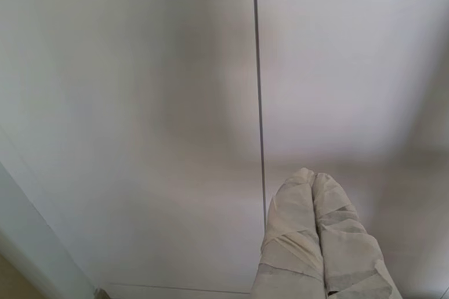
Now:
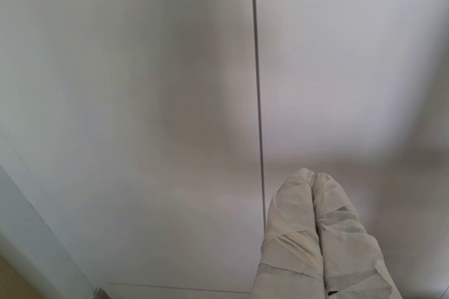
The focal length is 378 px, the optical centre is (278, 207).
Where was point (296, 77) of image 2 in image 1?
[296, 78]
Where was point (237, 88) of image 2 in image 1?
[238, 89]
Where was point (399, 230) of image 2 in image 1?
[400, 230]
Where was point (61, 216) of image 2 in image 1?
[62, 216]
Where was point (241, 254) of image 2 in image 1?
[242, 254]
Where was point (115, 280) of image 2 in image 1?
[115, 280]
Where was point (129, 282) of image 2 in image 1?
[130, 282]
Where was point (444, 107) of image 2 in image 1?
[443, 108]
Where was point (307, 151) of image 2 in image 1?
[307, 151]
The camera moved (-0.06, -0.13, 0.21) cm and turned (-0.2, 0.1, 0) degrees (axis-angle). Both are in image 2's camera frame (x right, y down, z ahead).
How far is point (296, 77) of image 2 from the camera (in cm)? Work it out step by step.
In image 1: (296, 78)
Lens distortion: small
Without the rotation = (296, 78) rotated by (0.2, -0.1, 0) degrees = (295, 77)
Parallax in x = 295 - 296 = -1 px, too small to triangulate
Depth ~ 51.1 cm
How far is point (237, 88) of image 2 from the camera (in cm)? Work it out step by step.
In image 1: (238, 89)
Lens distortion: small
Without the rotation = (238, 89) rotated by (0.2, -0.1, 0) degrees = (237, 88)
Parallax in x = 237 - 237 = 0 px, too small to triangulate
Depth ~ 53.1 cm
